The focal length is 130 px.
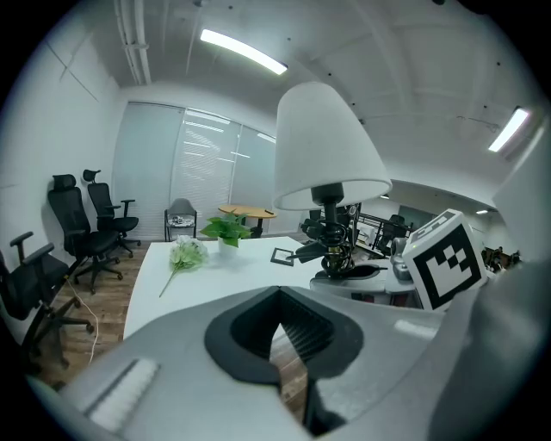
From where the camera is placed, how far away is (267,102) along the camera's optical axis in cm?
221.2

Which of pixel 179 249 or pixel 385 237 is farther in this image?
pixel 385 237

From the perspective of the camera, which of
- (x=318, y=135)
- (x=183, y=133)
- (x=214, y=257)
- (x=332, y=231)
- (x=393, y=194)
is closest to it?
(x=318, y=135)

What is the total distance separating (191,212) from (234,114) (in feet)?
6.49

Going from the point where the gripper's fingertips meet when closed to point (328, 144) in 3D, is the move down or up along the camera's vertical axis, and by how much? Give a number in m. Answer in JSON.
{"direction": "up", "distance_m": 0.124}

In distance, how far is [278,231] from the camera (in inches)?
133.45

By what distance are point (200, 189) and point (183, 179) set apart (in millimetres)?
333

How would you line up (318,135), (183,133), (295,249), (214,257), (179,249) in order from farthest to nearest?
(183,133) → (295,249) → (214,257) → (179,249) → (318,135)

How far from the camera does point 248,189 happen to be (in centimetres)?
261.5

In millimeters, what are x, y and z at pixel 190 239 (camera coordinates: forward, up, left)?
(459, -74, 342)

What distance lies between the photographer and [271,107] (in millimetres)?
2299

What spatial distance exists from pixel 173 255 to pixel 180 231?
209.3 cm

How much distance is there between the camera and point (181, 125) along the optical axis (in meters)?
1.57

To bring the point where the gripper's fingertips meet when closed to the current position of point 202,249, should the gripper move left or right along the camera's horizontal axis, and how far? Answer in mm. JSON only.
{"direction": "left", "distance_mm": 297}

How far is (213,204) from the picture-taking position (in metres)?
2.28

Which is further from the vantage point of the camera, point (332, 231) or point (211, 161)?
point (211, 161)

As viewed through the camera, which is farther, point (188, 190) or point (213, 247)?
point (188, 190)

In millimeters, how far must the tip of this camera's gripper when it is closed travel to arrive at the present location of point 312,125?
155

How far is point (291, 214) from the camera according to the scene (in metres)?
3.51

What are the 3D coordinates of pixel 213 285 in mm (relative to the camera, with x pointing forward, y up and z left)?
(363, -203, 198)

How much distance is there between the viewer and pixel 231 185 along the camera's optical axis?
238.6 cm

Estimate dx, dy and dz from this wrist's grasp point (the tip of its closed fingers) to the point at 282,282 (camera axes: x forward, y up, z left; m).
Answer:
(0.342, -0.175, -0.015)

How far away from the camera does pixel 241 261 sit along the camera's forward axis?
543 mm

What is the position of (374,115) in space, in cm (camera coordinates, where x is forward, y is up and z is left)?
(211.8, 249.5, -229.8)

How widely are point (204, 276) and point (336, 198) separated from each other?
17.75 inches

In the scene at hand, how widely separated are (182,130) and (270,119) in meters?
1.78

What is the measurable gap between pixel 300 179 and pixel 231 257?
53.0 cm
